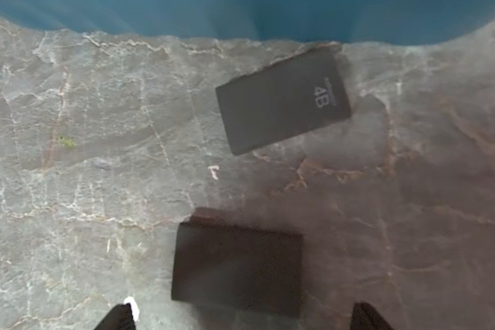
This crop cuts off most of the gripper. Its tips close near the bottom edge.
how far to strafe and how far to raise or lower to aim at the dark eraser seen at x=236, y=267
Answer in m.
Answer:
For a straight-on approach to the dark eraser seen at x=236, y=267, shift the end effector 0.003m left and 0.006m up.
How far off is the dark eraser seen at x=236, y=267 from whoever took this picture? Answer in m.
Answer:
The dark eraser seen at x=236, y=267 lies at roughly 0.106m from the camera.
